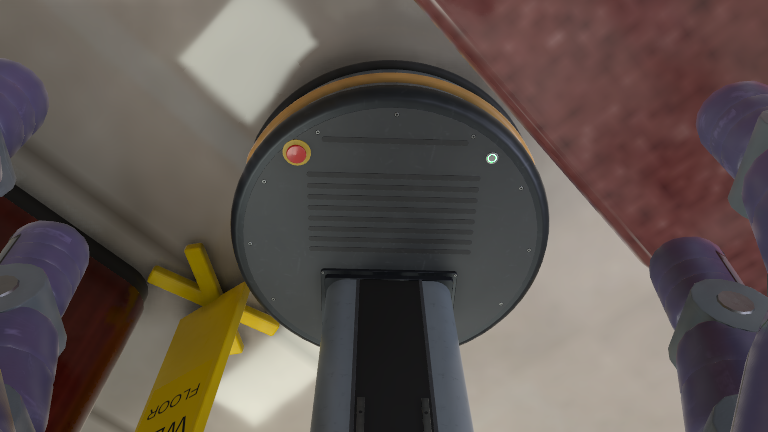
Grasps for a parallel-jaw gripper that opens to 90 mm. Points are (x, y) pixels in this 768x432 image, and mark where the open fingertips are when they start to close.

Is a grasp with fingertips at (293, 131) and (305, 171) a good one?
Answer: Yes

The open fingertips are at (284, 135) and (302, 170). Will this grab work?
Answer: Yes

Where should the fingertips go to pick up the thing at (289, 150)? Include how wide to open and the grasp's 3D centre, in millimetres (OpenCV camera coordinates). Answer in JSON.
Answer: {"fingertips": [[280, 147], [312, 157]], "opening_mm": 56, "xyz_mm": [-147, -107, 987]}

